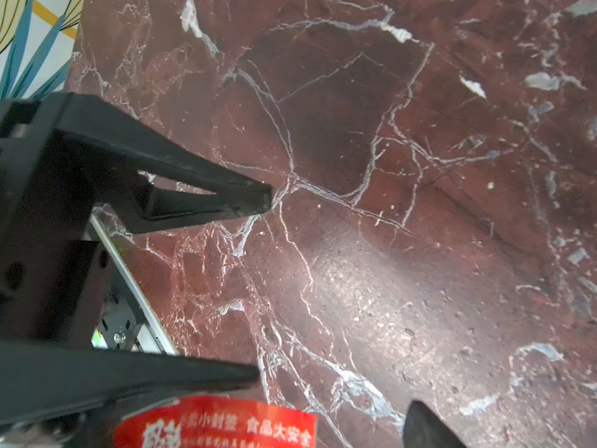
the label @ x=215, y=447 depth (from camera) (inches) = 3.9
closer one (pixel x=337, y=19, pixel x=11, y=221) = pixel x=11, y=221
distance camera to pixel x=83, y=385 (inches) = 3.4
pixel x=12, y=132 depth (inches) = 4.5
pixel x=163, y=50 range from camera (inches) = 13.2
